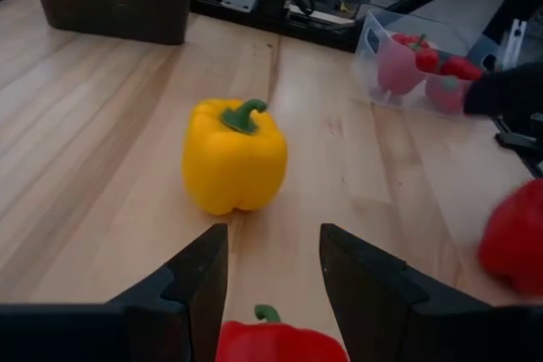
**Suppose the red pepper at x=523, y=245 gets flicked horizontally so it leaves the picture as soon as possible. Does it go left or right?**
right

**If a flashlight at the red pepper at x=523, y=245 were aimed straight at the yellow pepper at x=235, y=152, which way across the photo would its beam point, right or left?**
left

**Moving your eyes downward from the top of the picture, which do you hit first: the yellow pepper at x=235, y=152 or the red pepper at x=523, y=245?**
the yellow pepper

